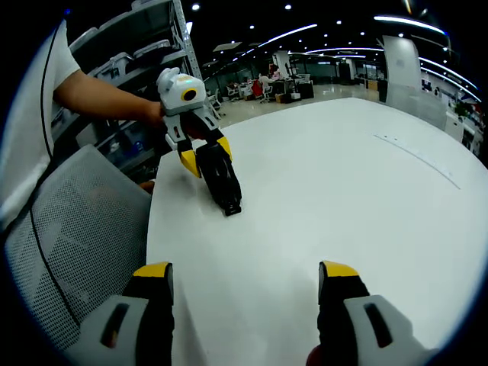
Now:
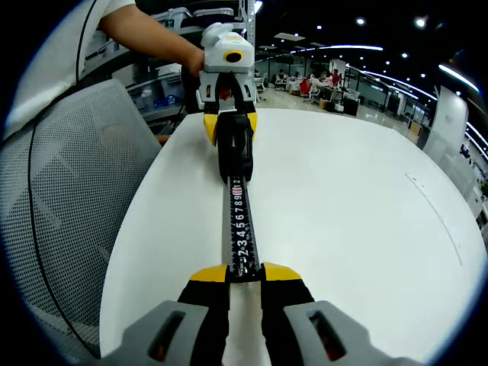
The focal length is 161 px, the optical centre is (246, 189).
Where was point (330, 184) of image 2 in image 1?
[311, 172]
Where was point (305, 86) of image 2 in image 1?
[257, 88]
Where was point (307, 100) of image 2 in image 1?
[264, 100]
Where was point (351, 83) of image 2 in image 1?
[298, 68]
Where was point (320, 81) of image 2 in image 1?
[269, 78]
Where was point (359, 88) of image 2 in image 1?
[308, 70]
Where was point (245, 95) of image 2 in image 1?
[209, 125]
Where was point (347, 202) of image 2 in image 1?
[332, 182]
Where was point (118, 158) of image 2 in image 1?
[117, 218]
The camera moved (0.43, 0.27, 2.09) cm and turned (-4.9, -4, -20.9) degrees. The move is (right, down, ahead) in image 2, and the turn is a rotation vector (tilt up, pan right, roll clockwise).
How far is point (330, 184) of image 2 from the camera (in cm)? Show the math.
Match in image 1: (311, 172)
Lens distortion: too large to triangulate
Depth: about 22.2 cm
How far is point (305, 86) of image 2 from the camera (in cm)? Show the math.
Match in image 1: (257, 88)
Lens distortion: too large to triangulate
Depth: about 405.9 cm
